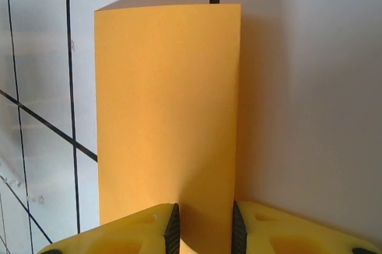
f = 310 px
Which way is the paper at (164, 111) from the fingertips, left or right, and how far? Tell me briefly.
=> From here, 1.3 centimetres left.
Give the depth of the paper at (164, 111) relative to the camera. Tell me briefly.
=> Looks like 9.6 centimetres.
